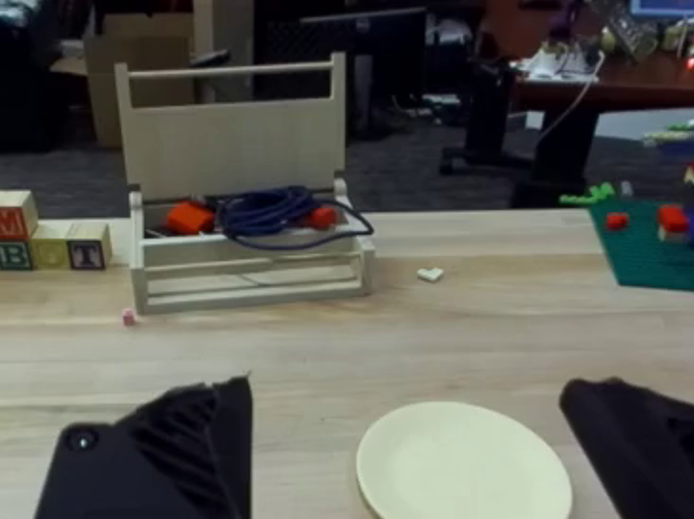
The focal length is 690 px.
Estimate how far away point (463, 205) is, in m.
2.643
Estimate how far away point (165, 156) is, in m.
0.574
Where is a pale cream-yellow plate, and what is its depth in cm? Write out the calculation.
Location: (467, 489)
Edges: (361, 447), (568, 516)
Apparent size = √((568 − 361)² + (516 − 447)²) = 218 px
Actual size ≈ 11.4 cm
Depth = focal length × actual size / apparent size = 690 × 11.4 / 218 = 36.1 cm
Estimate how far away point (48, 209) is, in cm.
273.1
